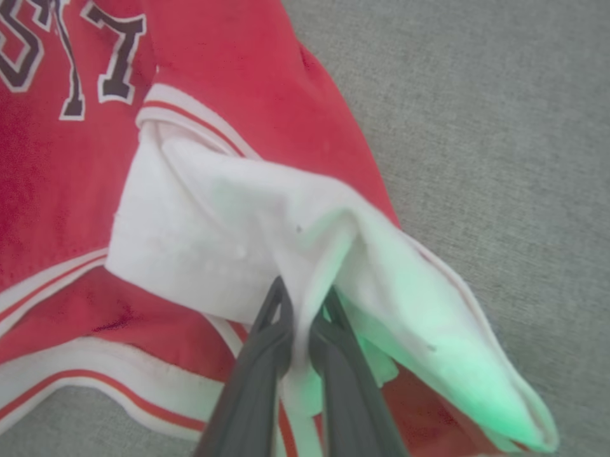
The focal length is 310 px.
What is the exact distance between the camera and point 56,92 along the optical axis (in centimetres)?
12.0

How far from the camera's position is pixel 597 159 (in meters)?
0.13

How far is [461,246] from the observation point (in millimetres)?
121

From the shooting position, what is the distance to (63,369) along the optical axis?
105mm

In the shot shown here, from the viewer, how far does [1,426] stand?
0.10 meters

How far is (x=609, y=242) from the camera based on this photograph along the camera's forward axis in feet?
0.41

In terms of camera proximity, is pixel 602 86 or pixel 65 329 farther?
pixel 602 86

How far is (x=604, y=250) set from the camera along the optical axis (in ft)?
0.41

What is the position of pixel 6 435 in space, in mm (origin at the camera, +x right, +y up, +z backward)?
(-115, -80, -111)

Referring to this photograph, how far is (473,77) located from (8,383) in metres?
0.22

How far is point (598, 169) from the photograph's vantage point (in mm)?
132

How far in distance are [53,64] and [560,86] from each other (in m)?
0.22

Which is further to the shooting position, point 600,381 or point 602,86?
point 602,86

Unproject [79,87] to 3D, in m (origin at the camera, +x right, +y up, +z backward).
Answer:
(-0.091, 0.057, -0.121)

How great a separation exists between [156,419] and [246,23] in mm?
146

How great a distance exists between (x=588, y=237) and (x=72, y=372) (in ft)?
0.66

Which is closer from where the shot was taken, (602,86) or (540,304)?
(540,304)

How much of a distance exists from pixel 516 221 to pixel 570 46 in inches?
4.00

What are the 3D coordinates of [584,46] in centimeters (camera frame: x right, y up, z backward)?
(13.8, 9.0, -15.2)

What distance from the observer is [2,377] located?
10.2cm

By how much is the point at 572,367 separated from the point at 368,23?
0.541 ft
